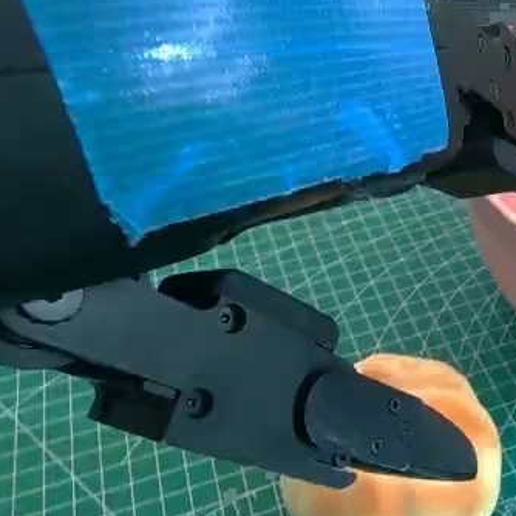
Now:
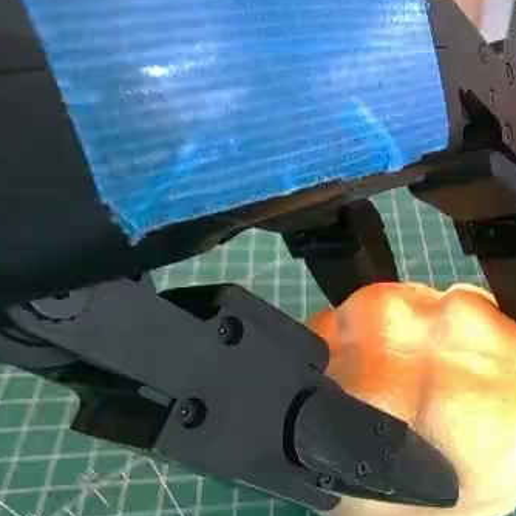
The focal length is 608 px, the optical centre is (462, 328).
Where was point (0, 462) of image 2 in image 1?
out of view
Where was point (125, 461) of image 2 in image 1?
out of view
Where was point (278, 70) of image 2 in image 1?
on the gripper
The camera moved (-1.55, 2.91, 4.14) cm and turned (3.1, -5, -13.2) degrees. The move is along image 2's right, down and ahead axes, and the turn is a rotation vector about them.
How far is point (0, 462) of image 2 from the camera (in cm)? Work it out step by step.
Same point in image 1: out of view, so can't triangulate
Depth ≈ 16.0 cm
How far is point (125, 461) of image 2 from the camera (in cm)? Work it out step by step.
Same point in image 1: out of view, so can't triangulate
Depth ≈ 16.6 cm
